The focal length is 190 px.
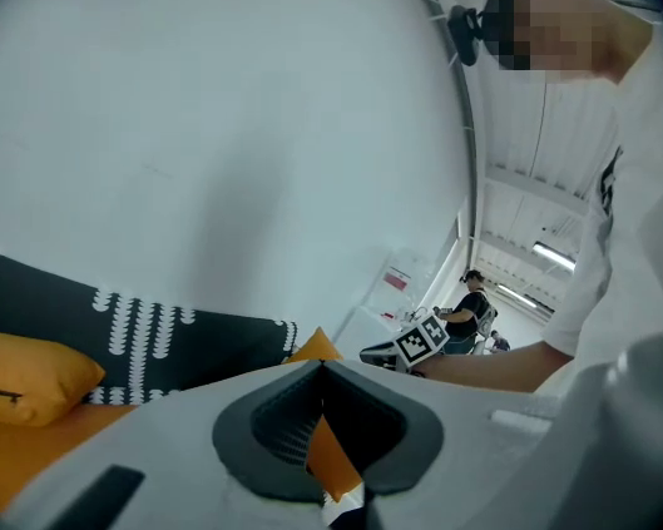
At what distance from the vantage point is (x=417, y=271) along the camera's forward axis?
1.132 metres

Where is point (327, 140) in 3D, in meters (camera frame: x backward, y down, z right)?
(-0.645, -0.470, -0.010)

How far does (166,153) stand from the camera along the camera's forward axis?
34.2cm

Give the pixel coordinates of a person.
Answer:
[469, 308]

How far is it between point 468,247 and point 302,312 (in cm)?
414.8

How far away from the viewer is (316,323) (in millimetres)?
1057

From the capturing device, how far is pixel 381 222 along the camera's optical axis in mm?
1083

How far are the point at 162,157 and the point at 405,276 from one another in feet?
4.079

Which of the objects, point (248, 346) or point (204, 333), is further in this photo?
point (248, 346)

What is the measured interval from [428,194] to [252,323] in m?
1.485

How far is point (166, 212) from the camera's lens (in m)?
0.400

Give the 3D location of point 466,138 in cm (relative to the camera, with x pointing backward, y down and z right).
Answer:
(-155.6, -133.3, 143.7)

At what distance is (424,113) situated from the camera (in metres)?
0.954

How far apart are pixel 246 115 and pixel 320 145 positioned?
28.4 centimetres

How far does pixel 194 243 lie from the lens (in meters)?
0.488

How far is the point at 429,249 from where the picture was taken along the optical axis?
6.091ft

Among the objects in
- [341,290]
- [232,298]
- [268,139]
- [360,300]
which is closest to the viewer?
[268,139]

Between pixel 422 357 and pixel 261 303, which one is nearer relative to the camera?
pixel 422 357
